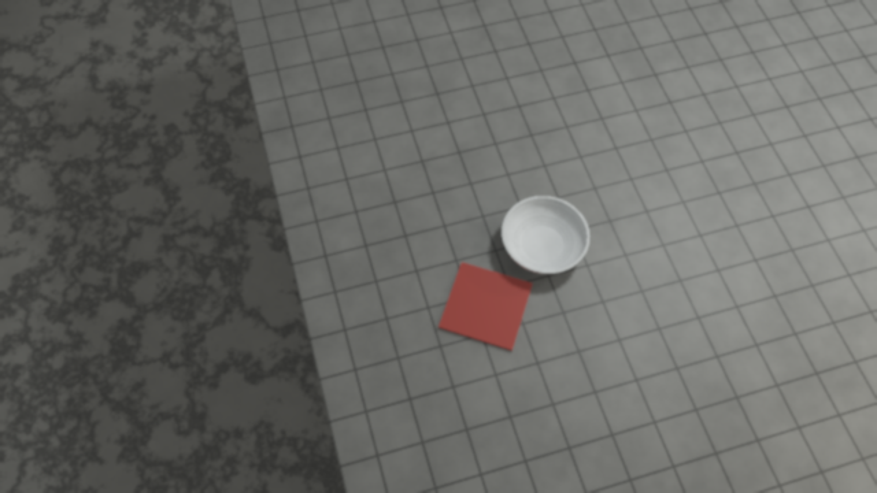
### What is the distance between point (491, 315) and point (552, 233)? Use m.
About 0.150 m.

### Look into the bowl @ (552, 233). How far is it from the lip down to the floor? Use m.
About 0.029 m.

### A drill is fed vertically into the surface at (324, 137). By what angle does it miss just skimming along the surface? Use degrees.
About 90 deg.

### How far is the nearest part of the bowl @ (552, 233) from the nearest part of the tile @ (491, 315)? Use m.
About 0.017 m.

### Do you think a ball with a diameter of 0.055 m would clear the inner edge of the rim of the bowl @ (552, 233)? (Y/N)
Y.

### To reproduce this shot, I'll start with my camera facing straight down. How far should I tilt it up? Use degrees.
About 28 deg.

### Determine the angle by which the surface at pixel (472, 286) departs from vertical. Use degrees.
About 90 deg.

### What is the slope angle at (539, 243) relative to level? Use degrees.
About 0 deg.

